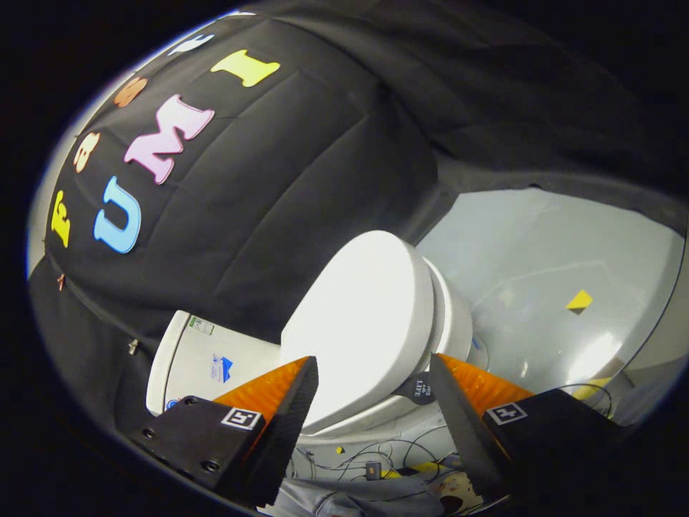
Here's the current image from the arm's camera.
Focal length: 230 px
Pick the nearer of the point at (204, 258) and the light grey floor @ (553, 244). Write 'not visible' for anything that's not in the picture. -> light grey floor @ (553, 244)
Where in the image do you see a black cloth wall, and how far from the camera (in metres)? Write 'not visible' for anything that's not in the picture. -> (280, 179), 0.72 m
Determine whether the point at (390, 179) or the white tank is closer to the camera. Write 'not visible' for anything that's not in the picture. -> white tank
